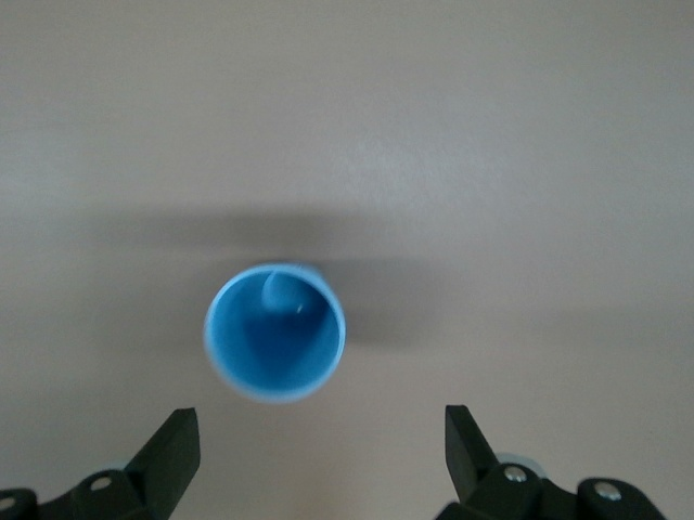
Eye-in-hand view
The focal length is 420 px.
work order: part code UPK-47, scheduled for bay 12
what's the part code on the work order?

the part code is UPK-47.

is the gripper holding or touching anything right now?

no, the gripper is open and isn't holding or touching anything.

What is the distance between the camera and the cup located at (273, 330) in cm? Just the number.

33.6

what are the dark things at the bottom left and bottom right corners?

the gripper's black fingers

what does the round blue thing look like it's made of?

it looks like it's made of smooth plastic.

